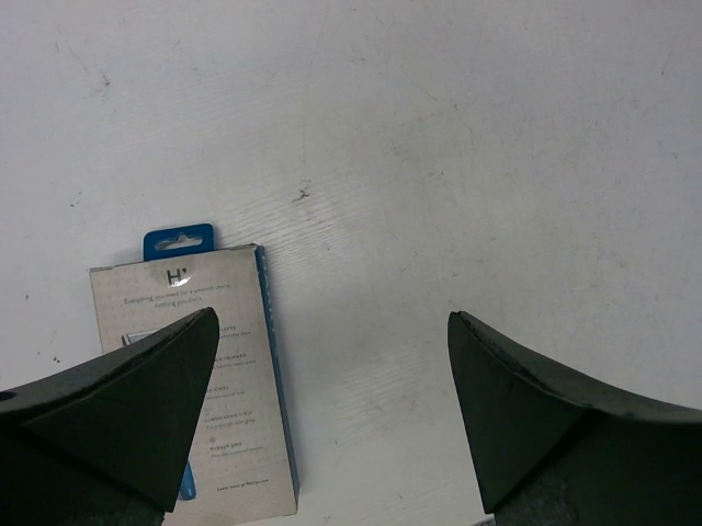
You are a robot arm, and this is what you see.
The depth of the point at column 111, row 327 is 28.5cm.
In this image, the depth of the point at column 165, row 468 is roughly 10.6cm.
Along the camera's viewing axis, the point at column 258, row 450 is 29.1cm out.
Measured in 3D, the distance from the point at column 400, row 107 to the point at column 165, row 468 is 29.7cm.
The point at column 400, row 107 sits 33.2cm from the camera.
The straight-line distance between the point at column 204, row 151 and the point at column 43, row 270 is 14.7cm.
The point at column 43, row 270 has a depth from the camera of 31.5cm.
